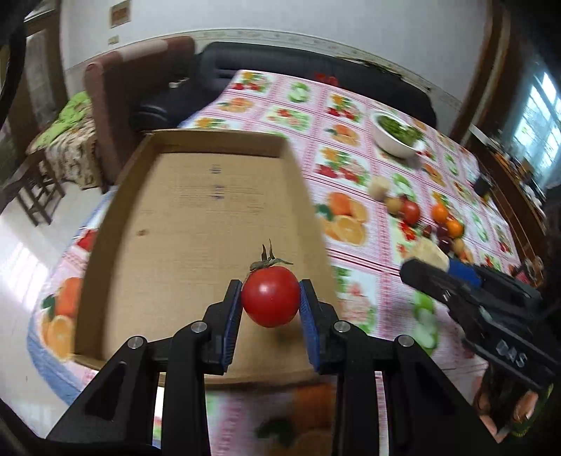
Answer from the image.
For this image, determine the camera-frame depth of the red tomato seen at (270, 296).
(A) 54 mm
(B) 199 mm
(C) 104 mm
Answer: (C) 104 mm
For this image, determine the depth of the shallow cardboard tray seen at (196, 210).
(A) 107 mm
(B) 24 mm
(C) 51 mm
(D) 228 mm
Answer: (D) 228 mm
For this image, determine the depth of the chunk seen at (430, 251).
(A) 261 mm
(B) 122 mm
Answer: (B) 122 mm
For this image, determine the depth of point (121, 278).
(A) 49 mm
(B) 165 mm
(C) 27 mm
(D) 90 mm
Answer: (B) 165 mm
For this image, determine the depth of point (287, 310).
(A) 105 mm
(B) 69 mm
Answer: (A) 105 mm
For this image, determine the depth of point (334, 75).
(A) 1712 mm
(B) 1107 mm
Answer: (B) 1107 mm
